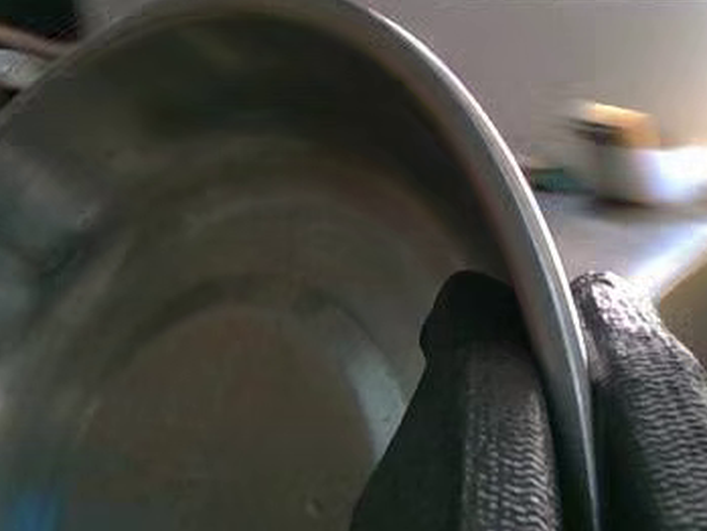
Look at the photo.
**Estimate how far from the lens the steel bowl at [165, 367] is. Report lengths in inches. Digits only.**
7

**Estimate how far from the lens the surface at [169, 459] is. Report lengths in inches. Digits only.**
6

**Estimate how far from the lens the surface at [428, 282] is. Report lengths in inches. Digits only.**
5

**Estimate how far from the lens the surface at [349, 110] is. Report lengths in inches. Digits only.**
5

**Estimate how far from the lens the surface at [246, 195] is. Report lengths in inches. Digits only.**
6

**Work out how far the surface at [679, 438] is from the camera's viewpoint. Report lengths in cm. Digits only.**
6

